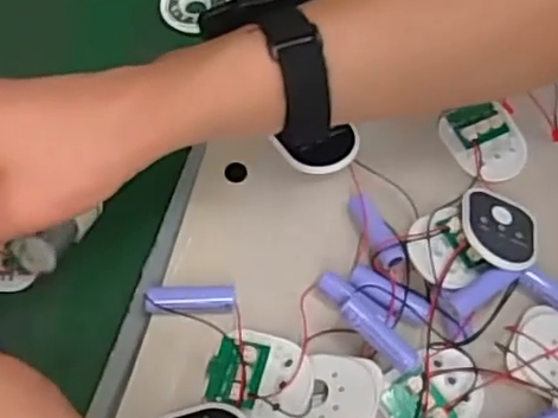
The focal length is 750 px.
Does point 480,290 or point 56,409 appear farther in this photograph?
point 480,290

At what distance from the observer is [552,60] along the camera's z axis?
381 mm

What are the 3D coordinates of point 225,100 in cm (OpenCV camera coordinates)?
(-2.5, -5.2, 35.6)

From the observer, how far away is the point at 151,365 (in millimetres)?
421

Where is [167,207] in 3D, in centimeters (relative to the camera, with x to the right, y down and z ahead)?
(-6.8, -0.1, 46.4)

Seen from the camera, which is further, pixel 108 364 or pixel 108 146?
pixel 108 364

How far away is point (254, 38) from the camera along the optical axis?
36.0 centimetres

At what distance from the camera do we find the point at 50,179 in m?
0.341

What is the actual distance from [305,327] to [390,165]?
0.394 feet

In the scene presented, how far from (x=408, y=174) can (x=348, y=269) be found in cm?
7.6

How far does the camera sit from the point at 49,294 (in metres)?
0.445

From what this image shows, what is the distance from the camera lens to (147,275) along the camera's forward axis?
0.448 meters

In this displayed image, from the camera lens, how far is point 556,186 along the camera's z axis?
1.559 feet

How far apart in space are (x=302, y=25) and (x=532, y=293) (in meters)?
0.210

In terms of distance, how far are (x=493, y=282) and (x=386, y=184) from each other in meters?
0.091

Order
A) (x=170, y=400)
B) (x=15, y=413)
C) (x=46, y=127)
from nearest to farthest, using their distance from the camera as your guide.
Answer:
(x=15, y=413) → (x=46, y=127) → (x=170, y=400)

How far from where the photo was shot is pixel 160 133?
354 millimetres

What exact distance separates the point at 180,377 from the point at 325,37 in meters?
0.198

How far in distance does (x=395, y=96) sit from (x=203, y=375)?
18.3 centimetres

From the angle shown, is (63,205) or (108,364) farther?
(108,364)

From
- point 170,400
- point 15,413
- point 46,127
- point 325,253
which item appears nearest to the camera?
point 15,413

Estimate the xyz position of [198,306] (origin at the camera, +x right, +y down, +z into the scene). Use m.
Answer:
(-0.045, 0.054, 0.424)

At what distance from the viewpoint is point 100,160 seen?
0.347 meters
